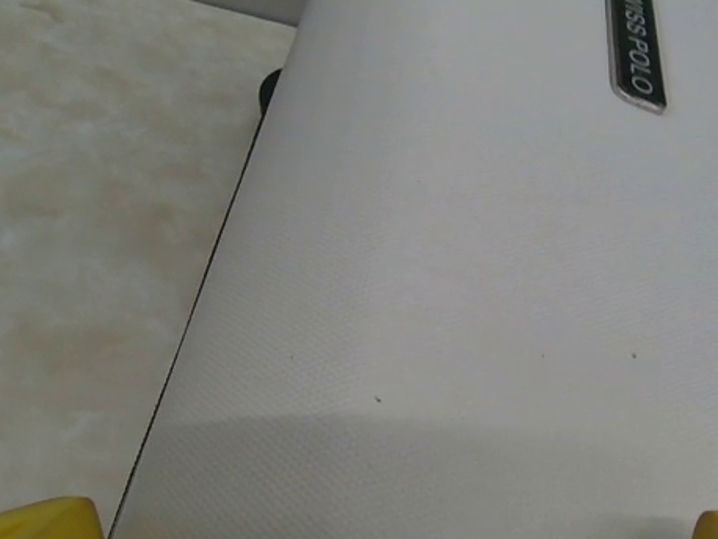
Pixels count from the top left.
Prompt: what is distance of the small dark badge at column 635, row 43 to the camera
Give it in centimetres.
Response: The range from the camera to the small dark badge at column 635, row 43 is 15 centimeters.

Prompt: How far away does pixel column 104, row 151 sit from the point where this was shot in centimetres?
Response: Pixel column 104, row 151 lies at roughly 36 centimeters from the camera.

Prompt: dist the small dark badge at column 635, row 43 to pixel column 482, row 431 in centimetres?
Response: Straight-line distance, the small dark badge at column 635, row 43 to pixel column 482, row 431: 11 centimeters.

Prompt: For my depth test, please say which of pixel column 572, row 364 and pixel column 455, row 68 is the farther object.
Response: In this photo, of pixel column 572, row 364 and pixel column 455, row 68, the more distant one is pixel column 455, row 68.

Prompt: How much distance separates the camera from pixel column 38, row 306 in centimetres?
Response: The distance from the camera to pixel column 38, row 306 is 31 centimeters.

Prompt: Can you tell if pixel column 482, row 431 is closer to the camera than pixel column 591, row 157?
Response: yes

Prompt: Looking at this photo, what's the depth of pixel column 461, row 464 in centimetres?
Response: Pixel column 461, row 464 lies at roughly 9 centimeters from the camera.

